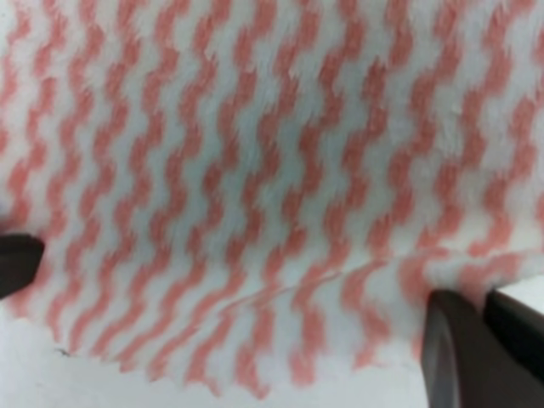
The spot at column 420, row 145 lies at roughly 5.8 in from the camera.
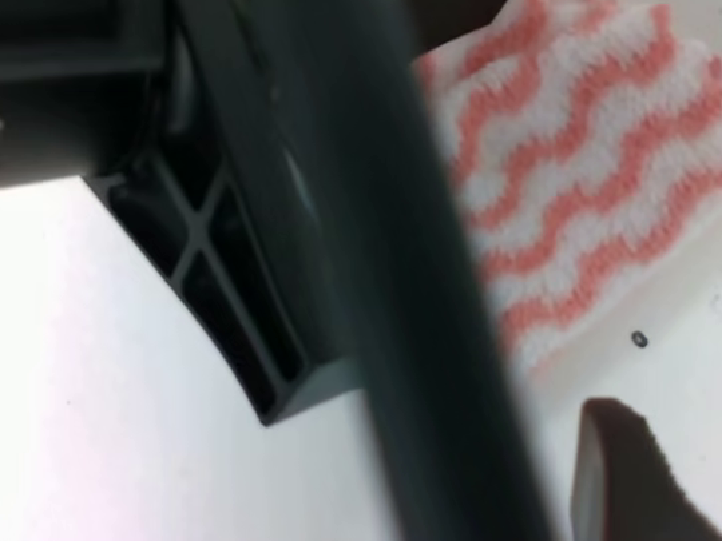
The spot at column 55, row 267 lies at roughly 9.5 in from the camera.
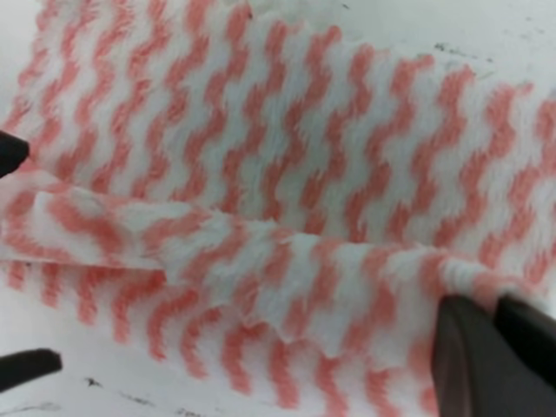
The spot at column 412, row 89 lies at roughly 6.7 in from the camera.
